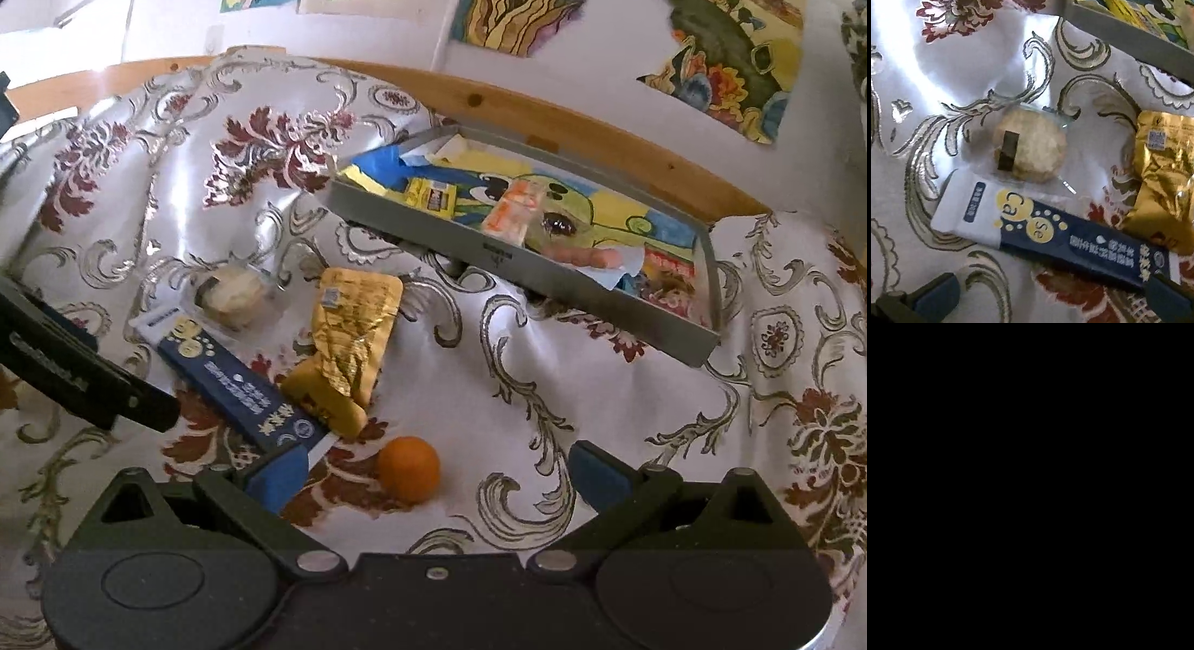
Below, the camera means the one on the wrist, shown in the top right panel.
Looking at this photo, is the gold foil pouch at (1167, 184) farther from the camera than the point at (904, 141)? yes
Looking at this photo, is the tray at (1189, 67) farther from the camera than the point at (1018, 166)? yes
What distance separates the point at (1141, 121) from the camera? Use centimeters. 19.3 centimeters
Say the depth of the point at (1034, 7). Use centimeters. 24.8 centimeters
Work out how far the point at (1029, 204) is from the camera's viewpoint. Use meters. 0.173 meters
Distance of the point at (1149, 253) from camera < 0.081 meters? no
